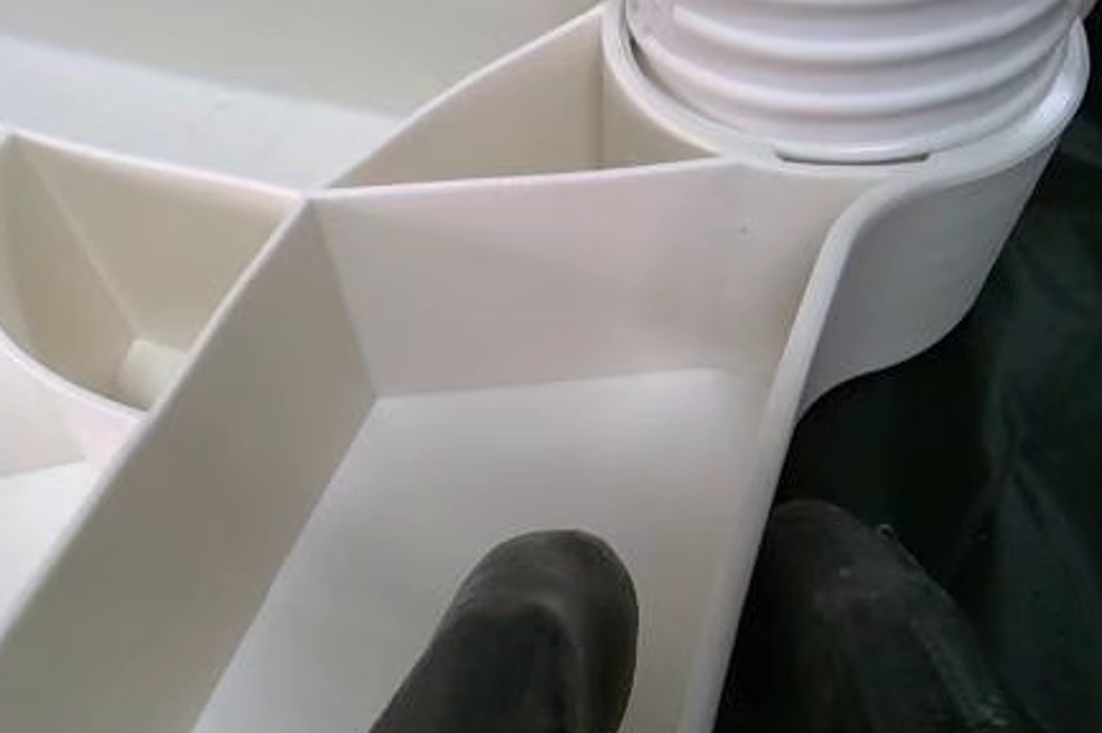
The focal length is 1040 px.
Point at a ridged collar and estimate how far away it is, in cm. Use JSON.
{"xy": [858, 1], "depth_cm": 10.4}
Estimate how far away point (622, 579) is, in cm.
8.9
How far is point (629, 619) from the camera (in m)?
0.087
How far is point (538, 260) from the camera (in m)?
0.132
